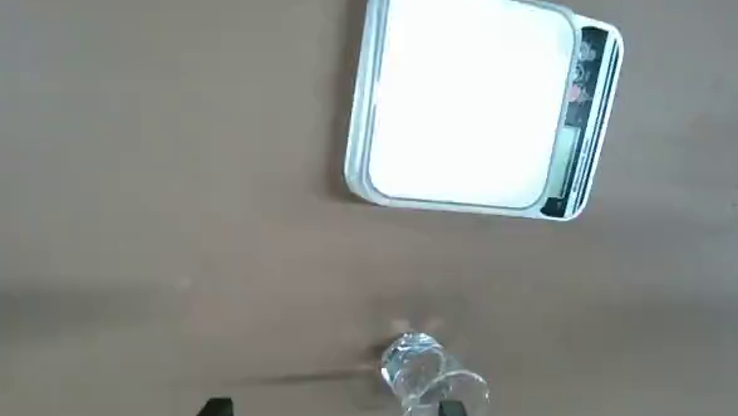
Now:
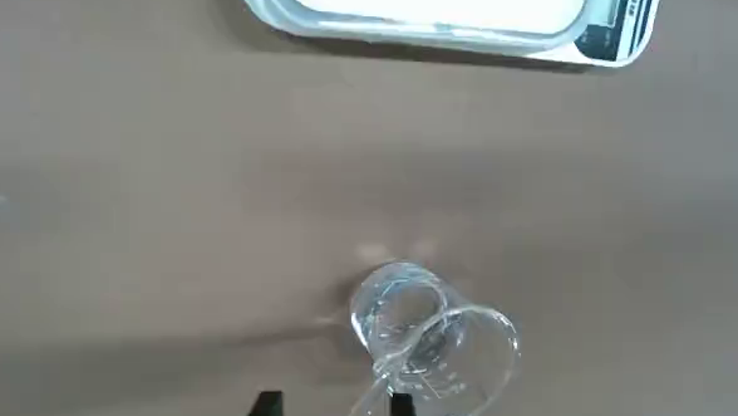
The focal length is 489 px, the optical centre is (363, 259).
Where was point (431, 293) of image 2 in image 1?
[436, 356]
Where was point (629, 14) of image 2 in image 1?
[573, 191]
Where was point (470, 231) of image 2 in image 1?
[463, 315]
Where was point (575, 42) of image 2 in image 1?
[540, 209]
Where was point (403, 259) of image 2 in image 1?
[419, 330]
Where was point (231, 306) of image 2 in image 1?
[307, 354]
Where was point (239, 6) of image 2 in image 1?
[338, 178]
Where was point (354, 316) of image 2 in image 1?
[385, 367]
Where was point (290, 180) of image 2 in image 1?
[354, 278]
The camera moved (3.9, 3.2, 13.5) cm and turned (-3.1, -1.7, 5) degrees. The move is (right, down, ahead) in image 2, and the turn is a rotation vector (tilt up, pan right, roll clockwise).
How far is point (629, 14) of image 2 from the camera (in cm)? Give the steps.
Match in image 1: (573, 191)
Lens distortion: small
Without the rotation = (573, 191) rotated by (3.1, 1.7, -5) degrees = (585, 144)
Parallax in y = 144 - 14 = 130 px
Pixels from centre = 144 - 259 = -115 px
Depth = (focal length · move down - pixels from centre · move ahead) / parallax = (489 · 3.2 - (-115) · 13.5) / 130 = (1564.8 - (-1552.5)) / 130 = 3117.3 / 130 = 24.0 cm
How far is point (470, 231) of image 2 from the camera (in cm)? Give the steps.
Match in image 1: (463, 315)
Lens distortion: small
Without the rotation = (463, 315) rotated by (3.1, 1.7, -5) degrees = (481, 279)
Parallax in y = 279 - 231 = 48 px
Pixels from centre = 279 - 259 = 20 px
Depth = (focal length · move down - pixels from centre · move ahead) / parallax = (489 · 3.2 - 20 · 13.5) / 48 = (1564.8 - 270) / 48 = 1294.8 / 48 = 27.0 cm
